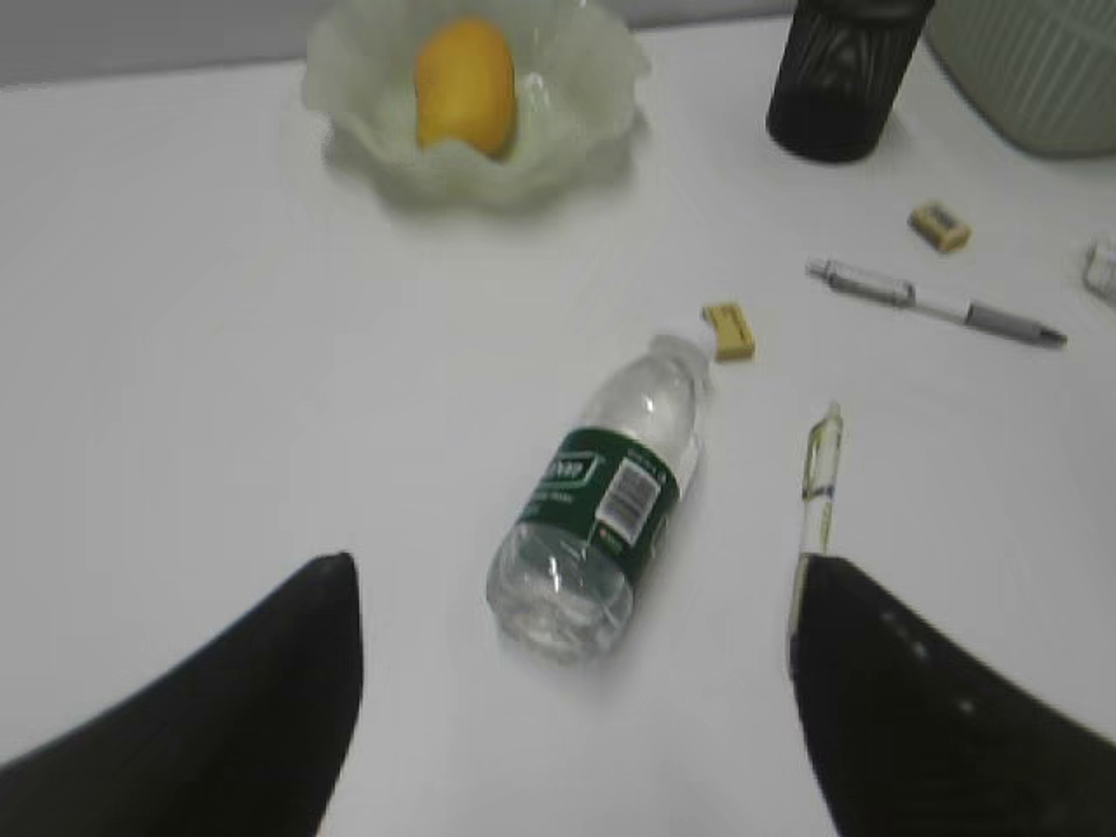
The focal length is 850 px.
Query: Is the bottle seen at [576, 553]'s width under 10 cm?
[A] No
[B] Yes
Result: [B] Yes
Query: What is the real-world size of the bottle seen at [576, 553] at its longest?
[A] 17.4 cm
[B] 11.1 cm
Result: [A] 17.4 cm
